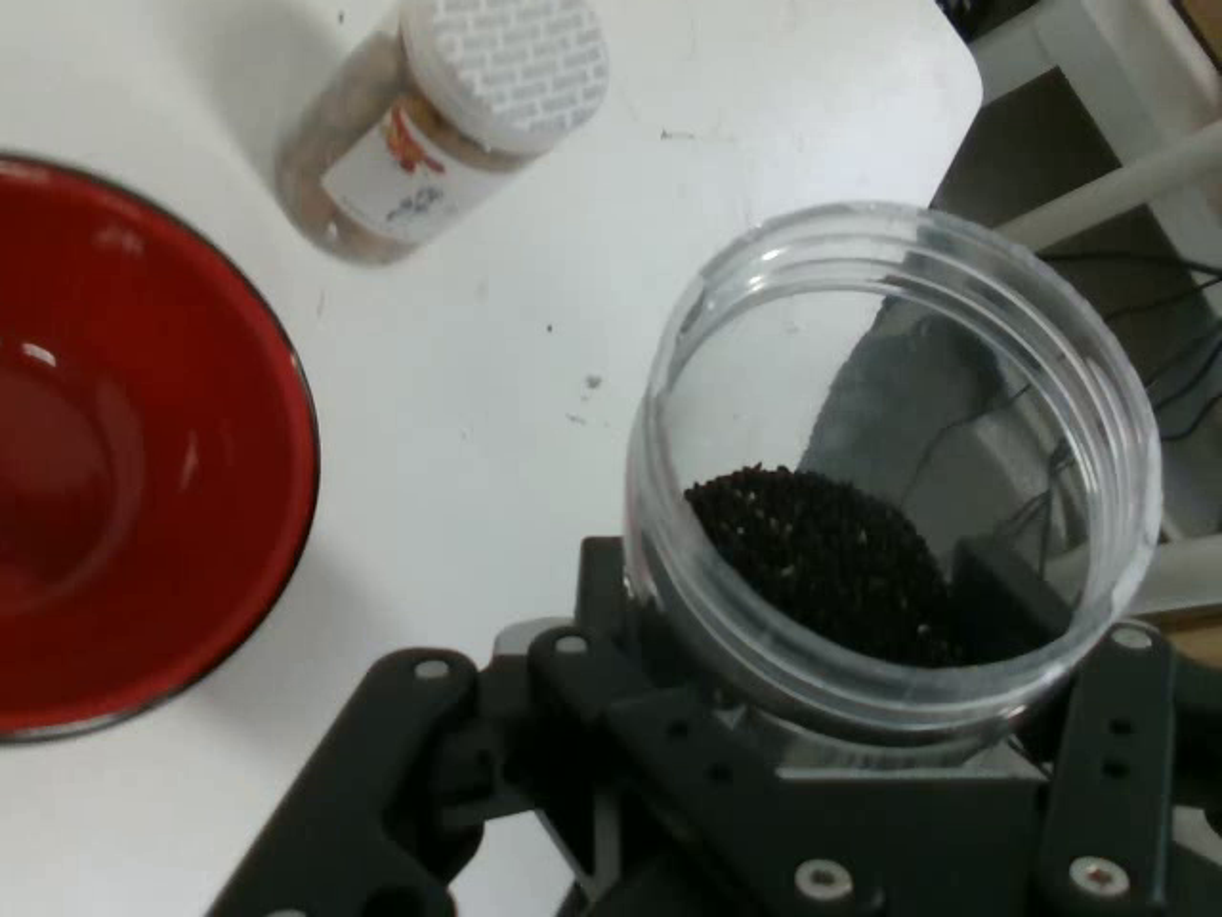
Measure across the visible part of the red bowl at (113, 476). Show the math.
Physical span ≈ 13.7 cm
Opposite edges: (159, 207), (159, 702)
Span in the image = 702 - 207 = 495 px
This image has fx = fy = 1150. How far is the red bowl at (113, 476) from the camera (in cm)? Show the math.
Distance = focal length · physical span / span in the image = 1150 · 13.7 / 495 = 31.8 cm
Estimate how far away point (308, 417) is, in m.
0.340
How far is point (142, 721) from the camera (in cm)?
35.5
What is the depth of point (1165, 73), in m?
1.097
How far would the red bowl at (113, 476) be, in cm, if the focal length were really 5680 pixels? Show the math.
Distance = focal length · physical span / span in the image = 5680 · 13.7 / 495 = 157.2 cm
